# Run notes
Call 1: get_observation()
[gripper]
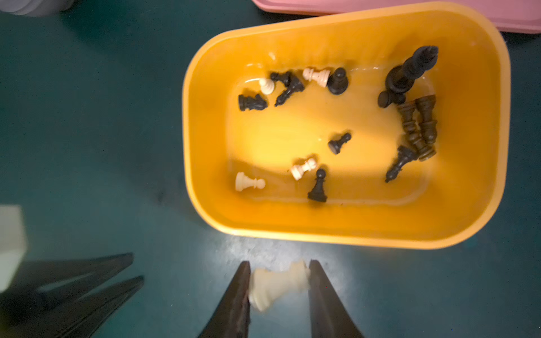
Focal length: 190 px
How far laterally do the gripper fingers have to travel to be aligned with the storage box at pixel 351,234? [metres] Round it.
Around 0.06 meters right.
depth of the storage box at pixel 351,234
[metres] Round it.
0.15 meters from the camera.
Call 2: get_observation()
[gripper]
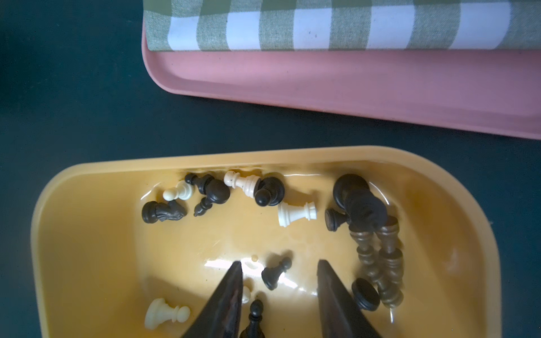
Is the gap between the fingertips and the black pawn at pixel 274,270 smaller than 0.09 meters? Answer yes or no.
Yes.
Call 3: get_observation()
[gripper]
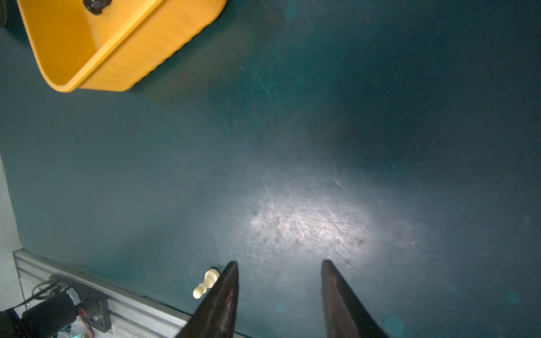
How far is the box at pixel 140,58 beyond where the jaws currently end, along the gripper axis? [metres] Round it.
0.17 meters.
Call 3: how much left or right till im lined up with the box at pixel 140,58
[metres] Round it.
0.15 meters left, roughly.
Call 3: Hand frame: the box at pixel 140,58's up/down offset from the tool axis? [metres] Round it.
The box at pixel 140,58 is 0.09 meters up.
